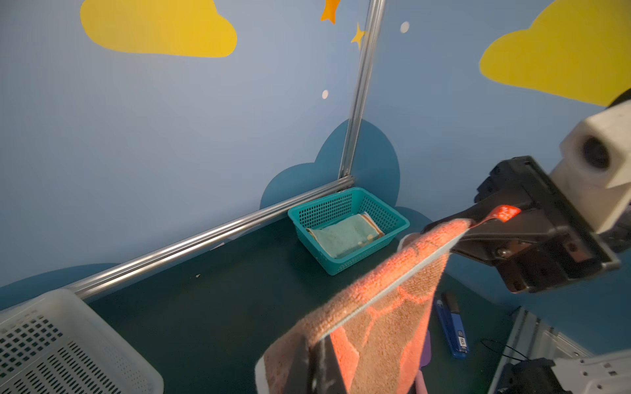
Question: How far do you reckon the surface at [354, 169] is from the surface at [541, 177]?
Answer: Roughly 0.764 m.

Question: Is the surface at [524, 201] less than 0.09 m out from the lens? Answer yes or no.
Answer: No.

Question: Tell me how far into the scene the surface at [354, 169] sits, measured from the camera.
Answer: Roughly 0.936 m.

Question: Of the two, the surface at [83, 287] and the surface at [377, 23], which is closest to the camera?
Answer: The surface at [83, 287].

Question: In this picture, how far from the camera is the surface at [541, 177]?
Answer: Roughly 0.183 m.

Question: The surface at [123, 359] is how far from the camera?
Answer: Roughly 0.370 m.

